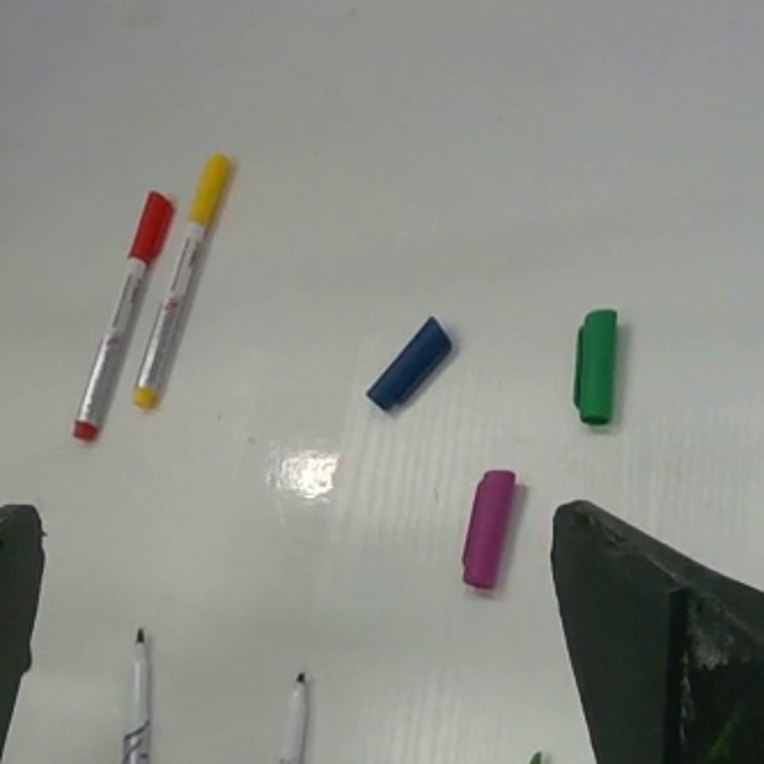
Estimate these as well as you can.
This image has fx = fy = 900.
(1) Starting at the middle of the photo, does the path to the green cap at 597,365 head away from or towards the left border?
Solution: Away from
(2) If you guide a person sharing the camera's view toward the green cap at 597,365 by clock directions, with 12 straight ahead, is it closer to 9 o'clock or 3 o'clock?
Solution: 3 o'clock
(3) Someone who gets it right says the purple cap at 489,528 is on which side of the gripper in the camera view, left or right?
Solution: Right
